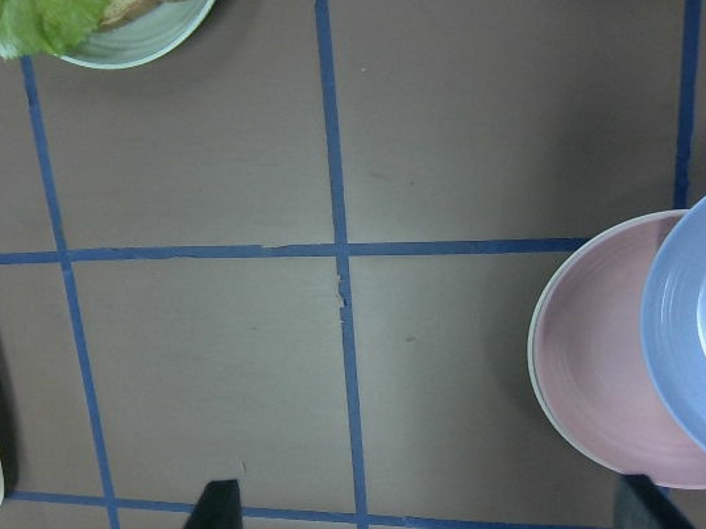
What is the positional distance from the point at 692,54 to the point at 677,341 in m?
0.193

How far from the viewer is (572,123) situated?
1.365 ft

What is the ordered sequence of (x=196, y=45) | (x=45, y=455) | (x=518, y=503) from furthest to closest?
1. (x=45, y=455)
2. (x=518, y=503)
3. (x=196, y=45)

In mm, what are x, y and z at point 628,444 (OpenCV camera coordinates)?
(207, 135, 448)

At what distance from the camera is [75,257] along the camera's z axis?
52.7cm

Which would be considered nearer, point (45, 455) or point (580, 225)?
point (580, 225)

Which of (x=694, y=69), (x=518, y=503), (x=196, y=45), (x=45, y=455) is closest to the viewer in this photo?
(x=694, y=69)

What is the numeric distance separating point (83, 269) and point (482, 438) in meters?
0.363

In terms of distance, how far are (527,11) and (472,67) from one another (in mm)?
50

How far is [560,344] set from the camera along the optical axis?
0.442 m

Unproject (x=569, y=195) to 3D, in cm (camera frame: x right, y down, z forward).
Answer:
(15.3, -4.9, 42.8)

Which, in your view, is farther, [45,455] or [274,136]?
[45,455]

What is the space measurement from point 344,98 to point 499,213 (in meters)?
0.141

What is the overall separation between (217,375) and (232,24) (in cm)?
28.2

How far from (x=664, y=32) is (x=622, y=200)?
112 mm

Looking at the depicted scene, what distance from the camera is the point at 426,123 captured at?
43.8 centimetres

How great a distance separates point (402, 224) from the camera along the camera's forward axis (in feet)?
1.508

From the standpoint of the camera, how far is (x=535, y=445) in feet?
1.574

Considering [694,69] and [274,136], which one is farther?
[274,136]

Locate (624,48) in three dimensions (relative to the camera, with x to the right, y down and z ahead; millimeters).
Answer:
(179, -143, 398)

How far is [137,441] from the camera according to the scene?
56.1 centimetres

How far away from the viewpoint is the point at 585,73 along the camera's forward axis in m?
0.407

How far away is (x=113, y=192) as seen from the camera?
0.505 m
